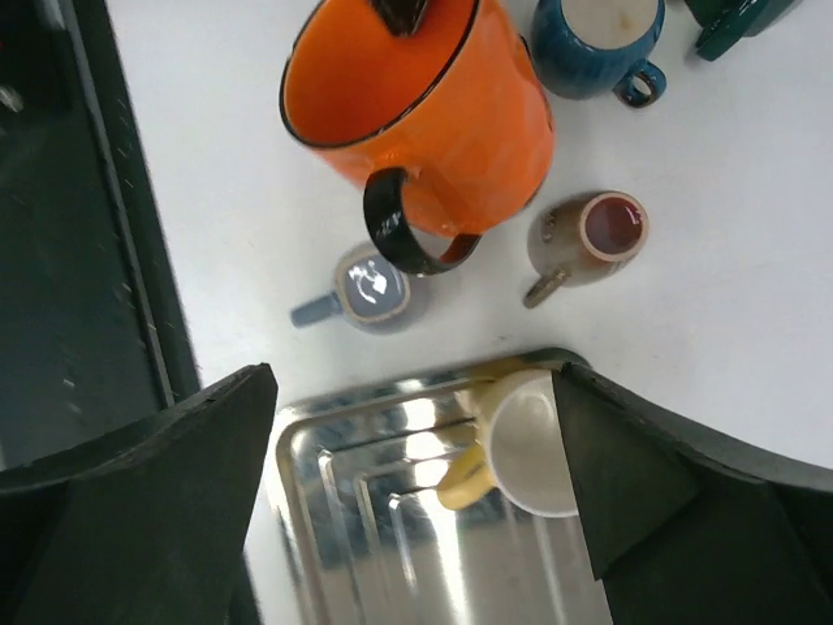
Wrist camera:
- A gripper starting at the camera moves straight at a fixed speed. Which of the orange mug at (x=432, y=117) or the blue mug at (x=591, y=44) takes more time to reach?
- The blue mug
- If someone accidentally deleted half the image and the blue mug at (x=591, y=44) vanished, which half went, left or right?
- Right
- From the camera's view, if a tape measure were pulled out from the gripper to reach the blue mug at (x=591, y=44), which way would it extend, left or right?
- Right
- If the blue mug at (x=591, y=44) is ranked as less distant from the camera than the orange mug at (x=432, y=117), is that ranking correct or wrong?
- Wrong
